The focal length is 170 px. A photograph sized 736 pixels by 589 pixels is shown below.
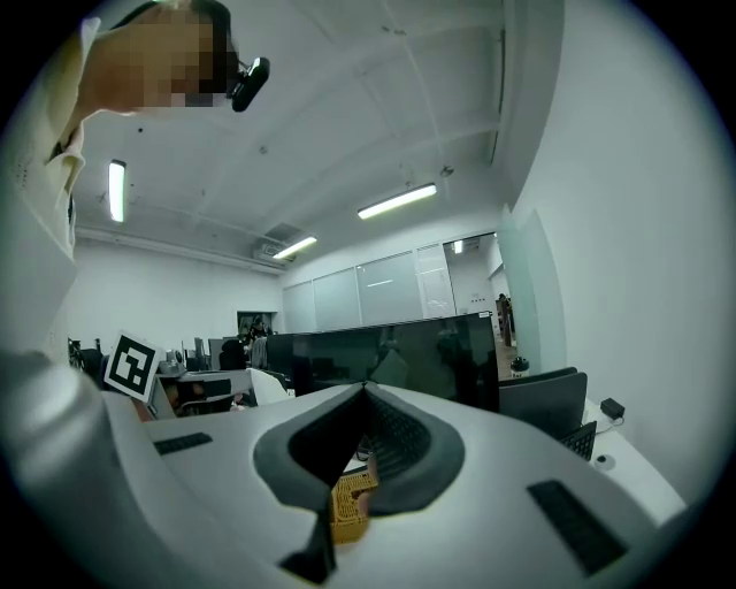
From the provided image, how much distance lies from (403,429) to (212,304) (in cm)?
437.9

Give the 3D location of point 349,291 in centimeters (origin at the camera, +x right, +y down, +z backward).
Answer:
(-36.2, -7.8, -331.2)

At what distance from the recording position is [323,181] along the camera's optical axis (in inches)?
96.61

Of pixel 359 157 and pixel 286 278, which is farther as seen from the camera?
pixel 286 278

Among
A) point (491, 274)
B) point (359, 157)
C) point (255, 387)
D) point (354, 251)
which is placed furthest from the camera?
point (354, 251)

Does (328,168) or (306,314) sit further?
(306,314)

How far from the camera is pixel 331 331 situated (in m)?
0.517

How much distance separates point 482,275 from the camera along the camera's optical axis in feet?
8.326

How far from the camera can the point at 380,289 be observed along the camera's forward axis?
3038 mm

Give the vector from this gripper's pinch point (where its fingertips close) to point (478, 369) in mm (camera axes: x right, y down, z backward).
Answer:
(249, 109, -217)

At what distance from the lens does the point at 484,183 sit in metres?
2.268

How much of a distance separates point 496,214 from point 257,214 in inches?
164.75

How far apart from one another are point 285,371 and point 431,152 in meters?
3.191

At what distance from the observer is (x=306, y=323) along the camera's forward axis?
3.756m

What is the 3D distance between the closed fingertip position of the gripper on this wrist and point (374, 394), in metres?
0.017

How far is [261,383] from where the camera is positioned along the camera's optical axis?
0.191m

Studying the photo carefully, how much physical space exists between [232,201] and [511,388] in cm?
381.8

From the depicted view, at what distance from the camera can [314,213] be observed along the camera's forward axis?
3169mm

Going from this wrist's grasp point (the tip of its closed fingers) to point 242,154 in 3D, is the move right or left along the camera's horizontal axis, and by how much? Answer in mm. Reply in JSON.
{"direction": "left", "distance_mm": 1633}

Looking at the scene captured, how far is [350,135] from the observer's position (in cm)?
175.8

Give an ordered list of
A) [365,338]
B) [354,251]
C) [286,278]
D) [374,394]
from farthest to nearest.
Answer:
[286,278], [354,251], [365,338], [374,394]

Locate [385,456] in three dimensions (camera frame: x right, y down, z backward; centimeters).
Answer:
(1.0, 9.4, -8.0)

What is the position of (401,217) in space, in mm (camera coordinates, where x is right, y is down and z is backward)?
(607, -1386, -2908)

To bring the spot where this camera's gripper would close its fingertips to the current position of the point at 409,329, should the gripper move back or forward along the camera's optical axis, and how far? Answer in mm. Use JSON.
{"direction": "forward", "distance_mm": 307}

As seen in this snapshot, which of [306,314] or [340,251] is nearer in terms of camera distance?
[340,251]

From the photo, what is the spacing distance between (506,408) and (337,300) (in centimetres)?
324.3

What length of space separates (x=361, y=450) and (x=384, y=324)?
0.368 m
